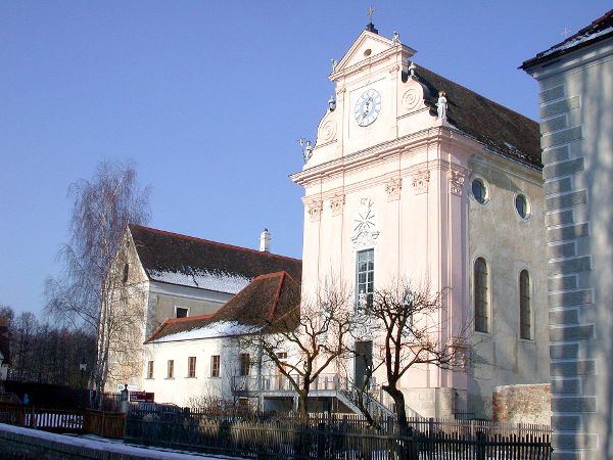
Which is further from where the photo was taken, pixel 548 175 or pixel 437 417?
pixel 437 417

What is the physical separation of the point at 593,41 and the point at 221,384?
3076 cm

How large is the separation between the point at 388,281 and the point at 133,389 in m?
19.0

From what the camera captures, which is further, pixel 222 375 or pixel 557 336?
pixel 222 375

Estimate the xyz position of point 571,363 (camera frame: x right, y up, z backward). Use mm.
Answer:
(3868, -1945, -11734)

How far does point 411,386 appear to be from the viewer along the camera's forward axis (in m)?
31.0

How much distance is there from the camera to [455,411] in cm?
3005

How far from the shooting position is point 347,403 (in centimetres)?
3014

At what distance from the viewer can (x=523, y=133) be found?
39312 millimetres

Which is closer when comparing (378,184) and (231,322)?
(378,184)

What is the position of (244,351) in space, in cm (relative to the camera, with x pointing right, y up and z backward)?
(-294, -576, -3828)

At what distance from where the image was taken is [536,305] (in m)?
34.7

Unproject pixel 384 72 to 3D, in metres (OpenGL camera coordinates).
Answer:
(3.44, 6.95, -35.41)

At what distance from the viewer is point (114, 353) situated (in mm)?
42406

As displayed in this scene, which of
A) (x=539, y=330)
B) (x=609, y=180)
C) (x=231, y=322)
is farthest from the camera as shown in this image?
(x=231, y=322)

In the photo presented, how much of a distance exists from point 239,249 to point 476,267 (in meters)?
28.5

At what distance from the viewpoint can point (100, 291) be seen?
132 ft

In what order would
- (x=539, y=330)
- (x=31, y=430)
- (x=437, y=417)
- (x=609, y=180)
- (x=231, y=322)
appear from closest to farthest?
1. (x=609, y=180)
2. (x=31, y=430)
3. (x=437, y=417)
4. (x=539, y=330)
5. (x=231, y=322)

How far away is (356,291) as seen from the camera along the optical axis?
1364 inches

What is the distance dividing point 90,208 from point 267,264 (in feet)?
64.5

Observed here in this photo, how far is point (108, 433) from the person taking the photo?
27.8m

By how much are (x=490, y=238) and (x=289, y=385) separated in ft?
34.8

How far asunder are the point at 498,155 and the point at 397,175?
444 centimetres
